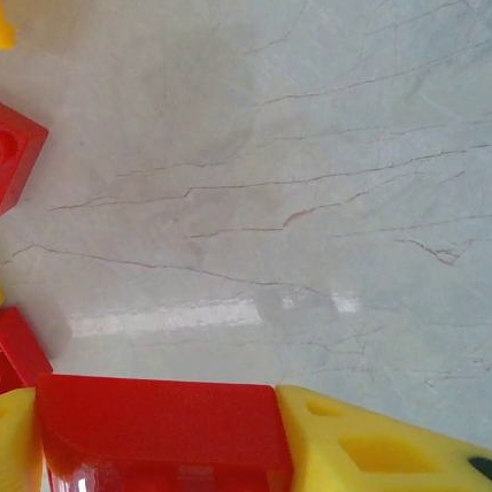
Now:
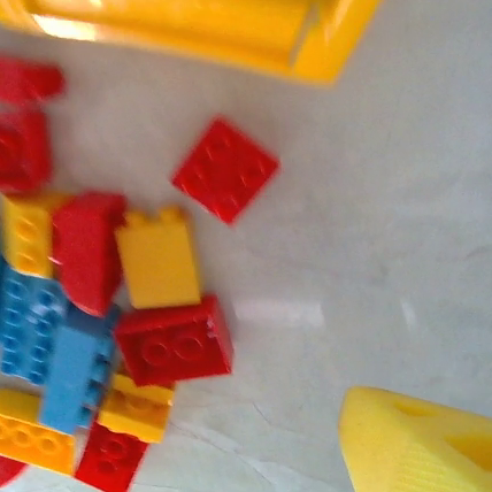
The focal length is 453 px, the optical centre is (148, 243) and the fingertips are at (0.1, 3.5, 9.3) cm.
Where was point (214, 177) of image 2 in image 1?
out of view
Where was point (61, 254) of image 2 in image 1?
out of view
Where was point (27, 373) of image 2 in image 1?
out of view
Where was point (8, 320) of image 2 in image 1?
out of view
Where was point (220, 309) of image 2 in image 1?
[25, 321]
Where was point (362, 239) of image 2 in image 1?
[165, 218]
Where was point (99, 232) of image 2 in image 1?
out of view
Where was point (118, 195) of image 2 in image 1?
out of view
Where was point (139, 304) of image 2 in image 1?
out of view
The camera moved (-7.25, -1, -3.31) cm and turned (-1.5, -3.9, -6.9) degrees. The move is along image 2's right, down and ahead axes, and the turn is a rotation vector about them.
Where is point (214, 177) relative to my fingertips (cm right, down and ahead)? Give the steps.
In image 1: out of view, so can't triangulate
Depth by eye: about 17.3 cm
Right of the camera = (x - centre x) * depth / focal length = (214 - 148) * 17.3 / 453 = 2.5 cm
Down from the camera = (y - centre y) * depth / focal length = (177 - 243) * 17.3 / 453 = -2.5 cm
Offset = (right, down, depth) - fingertips = (2.5, -2.5, 17.3) - (0.1, 3.5, 9.3) = (2.4, -6.0, 8.0) cm
Would closing now pinch that exact spot? no
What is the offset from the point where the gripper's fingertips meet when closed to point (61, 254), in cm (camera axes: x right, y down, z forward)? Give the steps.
In image 1: out of view, so can't triangulate
Depth by eye: about 19.0 cm
Right of the camera = (x - centre x) * depth / focal length = (61 - 148) * 19.0 / 453 = -3.6 cm
Down from the camera = (y - centre y) * depth / focal length = (254 - 243) * 19.0 / 453 = 0.5 cm
Offset = (right, down, depth) - fingertips = (-3.6, 0.5, 19.0) - (0.1, 3.5, 9.3) = (-3.7, -3.0, 9.7) cm
Would closing now pinch that exact spot? no
